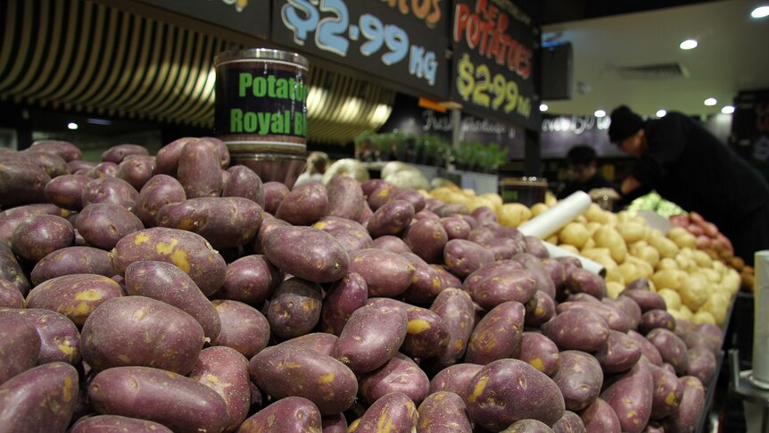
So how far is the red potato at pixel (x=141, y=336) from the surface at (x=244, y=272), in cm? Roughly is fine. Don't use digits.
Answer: twelve centimetres
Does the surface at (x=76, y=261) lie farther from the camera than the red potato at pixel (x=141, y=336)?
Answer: yes
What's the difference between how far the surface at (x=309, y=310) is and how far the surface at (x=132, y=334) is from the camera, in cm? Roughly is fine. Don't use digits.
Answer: ten centimetres
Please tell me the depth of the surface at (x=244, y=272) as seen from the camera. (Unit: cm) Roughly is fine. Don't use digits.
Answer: sixty centimetres
